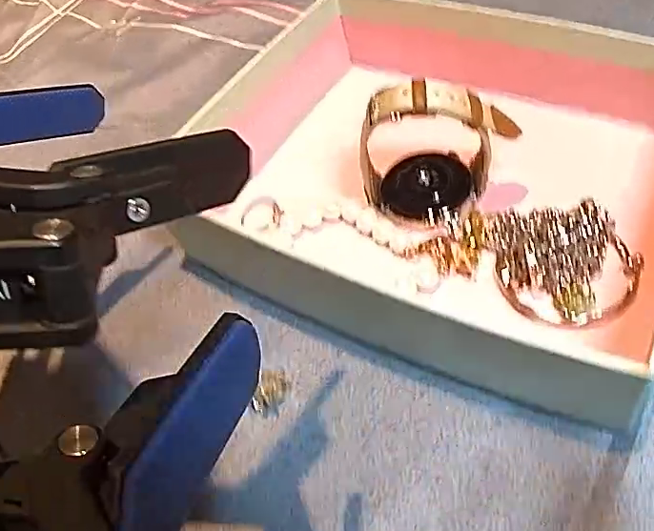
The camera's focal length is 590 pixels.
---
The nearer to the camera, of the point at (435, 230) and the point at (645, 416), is the point at (645, 416).
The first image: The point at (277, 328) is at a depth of 9 inches.
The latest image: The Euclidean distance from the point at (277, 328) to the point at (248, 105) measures 4 inches.
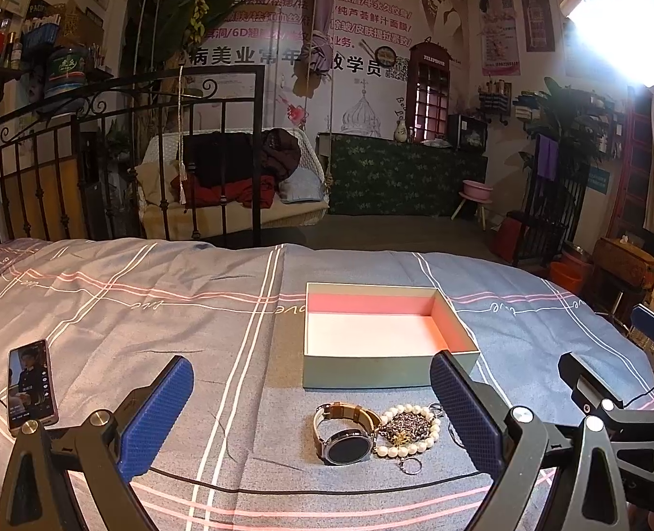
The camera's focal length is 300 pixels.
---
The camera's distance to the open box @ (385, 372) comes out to 12 inches.
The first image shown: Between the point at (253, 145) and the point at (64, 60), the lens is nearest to the point at (253, 145).
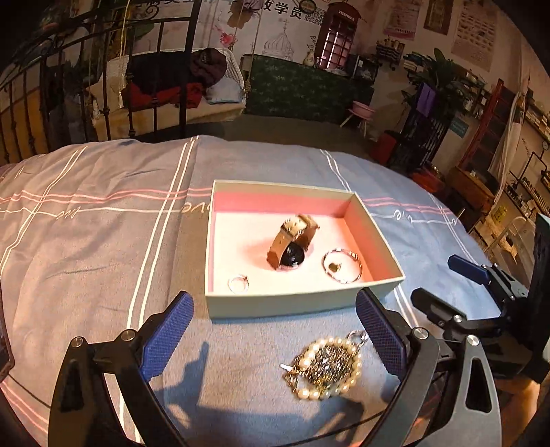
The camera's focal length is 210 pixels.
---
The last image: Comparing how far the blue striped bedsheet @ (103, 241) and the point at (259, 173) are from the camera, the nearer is the blue striped bedsheet @ (103, 241).
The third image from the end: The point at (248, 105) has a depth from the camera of 11 inches.
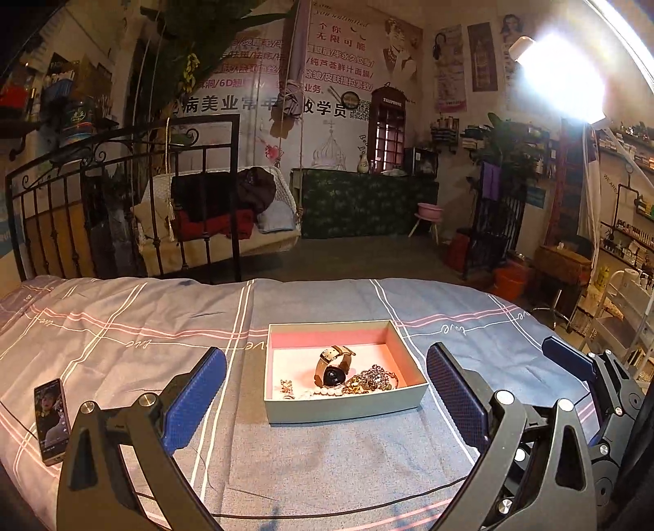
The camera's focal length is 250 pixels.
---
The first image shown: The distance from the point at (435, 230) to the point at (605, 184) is 3 inches.
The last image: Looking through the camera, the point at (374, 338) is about 16 inches away.
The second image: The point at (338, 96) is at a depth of 102 inches.
